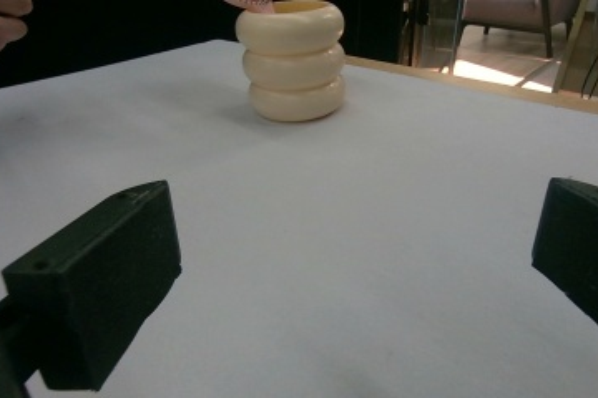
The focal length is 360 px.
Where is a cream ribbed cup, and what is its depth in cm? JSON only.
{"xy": [291, 60], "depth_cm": 32.7}
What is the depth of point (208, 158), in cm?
31.4
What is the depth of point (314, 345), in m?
0.164
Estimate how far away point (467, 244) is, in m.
0.211
